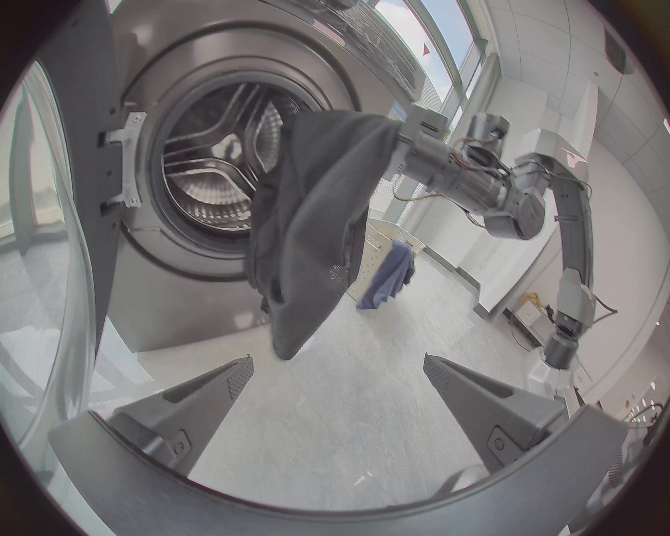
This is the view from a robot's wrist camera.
The camera sees the spot at <243, 299> at a depth of 42.4 cm.
Between the spot at <395, 283> and the spot at <454, 309>, the one closer to the camera is the spot at <395, 283>.
The spot at <225, 273> lies at roughly 34.8 cm from the camera.
